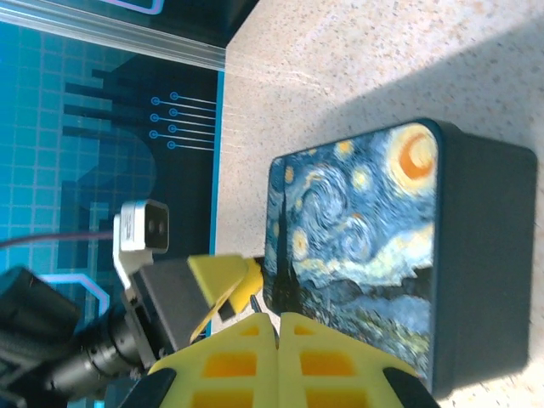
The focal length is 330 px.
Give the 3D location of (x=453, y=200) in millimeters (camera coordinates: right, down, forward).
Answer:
(75, -3, 138)

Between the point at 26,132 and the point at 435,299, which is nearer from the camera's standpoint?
the point at 435,299

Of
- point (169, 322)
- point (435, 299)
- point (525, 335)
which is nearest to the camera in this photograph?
point (435, 299)

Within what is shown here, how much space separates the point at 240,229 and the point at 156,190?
0.265 metres

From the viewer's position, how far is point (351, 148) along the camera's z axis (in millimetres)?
189

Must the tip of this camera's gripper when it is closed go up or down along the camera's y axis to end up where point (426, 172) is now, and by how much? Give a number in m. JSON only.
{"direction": "up", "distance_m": 0.050}

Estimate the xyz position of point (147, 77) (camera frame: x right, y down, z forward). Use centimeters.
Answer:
(-27.3, -28.1, 71.7)

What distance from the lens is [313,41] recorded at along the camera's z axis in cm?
38.2

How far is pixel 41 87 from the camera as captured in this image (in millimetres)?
634

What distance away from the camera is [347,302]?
0.611 ft

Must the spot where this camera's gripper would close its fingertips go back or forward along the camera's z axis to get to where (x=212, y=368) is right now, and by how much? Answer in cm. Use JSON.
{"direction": "back", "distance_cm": 2.3}

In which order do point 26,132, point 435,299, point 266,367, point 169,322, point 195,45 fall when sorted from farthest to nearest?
point 195,45 → point 26,132 → point 169,322 → point 435,299 → point 266,367

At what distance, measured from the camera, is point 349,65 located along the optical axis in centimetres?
31.9

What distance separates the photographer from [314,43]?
1.248 feet

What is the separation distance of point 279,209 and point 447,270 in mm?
149

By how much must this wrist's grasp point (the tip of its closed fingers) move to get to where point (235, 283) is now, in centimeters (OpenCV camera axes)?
(-2.7, 1.7, 13.1)

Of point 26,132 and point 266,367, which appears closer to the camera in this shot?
point 266,367

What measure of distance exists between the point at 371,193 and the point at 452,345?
7.8 cm

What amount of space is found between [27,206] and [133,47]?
38.2 centimetres

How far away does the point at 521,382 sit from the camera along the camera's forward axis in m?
0.172

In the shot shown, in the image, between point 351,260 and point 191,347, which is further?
point 351,260

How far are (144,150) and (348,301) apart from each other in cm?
64.4

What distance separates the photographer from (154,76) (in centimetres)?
72.3

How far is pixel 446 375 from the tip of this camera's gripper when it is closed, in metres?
0.092

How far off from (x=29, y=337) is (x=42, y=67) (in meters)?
0.604

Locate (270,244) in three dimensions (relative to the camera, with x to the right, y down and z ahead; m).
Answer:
(-0.002, 0.031, 0.281)

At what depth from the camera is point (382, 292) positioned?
0.163 metres
